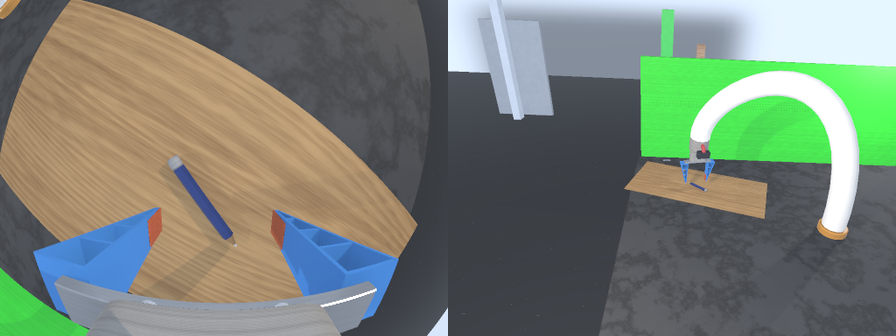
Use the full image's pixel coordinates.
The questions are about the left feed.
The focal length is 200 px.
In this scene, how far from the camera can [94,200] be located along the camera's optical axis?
0.16 metres

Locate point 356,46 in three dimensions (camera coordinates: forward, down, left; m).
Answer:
(0.149, -0.126, -0.137)

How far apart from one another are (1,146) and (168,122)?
0.25m

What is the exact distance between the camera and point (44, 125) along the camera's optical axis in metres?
0.14

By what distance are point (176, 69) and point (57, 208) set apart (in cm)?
18.4

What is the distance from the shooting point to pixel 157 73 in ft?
0.48

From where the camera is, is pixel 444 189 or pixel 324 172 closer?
pixel 324 172

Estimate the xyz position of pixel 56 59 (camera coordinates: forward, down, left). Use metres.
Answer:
(0.137, -0.116, 0.178)

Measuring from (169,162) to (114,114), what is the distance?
67mm

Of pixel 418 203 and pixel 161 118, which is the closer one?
pixel 161 118

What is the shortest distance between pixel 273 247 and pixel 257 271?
0.03 metres

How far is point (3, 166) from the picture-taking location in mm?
147

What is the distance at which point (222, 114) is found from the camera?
0.15m

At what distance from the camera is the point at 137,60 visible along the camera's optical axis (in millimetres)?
143

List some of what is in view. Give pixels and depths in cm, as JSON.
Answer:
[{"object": "pencil", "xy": [201, 199], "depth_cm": 15.0}]

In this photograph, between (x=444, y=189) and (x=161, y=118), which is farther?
(x=444, y=189)

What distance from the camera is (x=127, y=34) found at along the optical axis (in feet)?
0.46

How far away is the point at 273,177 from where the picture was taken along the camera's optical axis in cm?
15.9
